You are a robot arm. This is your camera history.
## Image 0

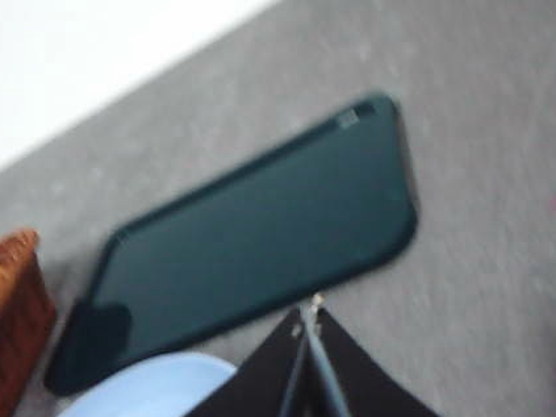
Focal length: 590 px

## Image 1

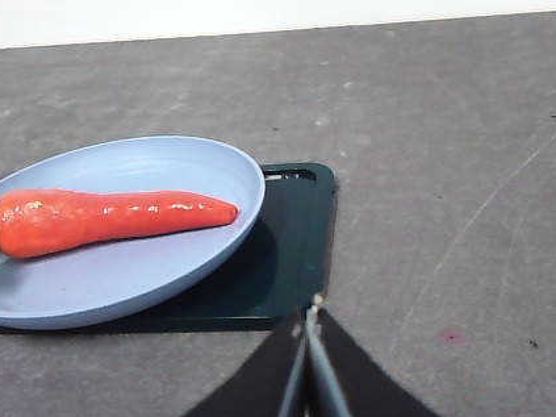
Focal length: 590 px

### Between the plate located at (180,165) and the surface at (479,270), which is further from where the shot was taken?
plate located at (180,165)

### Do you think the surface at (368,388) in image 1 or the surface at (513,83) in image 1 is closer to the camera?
surface at (368,388) in image 1

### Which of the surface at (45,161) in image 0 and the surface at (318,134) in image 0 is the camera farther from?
surface at (45,161) in image 0

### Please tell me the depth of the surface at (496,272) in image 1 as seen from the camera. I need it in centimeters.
31.2

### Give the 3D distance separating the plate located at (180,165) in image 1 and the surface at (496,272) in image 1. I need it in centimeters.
22.4

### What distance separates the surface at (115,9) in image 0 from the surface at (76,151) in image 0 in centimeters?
18.0

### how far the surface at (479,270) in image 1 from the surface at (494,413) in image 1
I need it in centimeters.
9.2

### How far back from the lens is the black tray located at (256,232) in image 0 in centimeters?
36.7

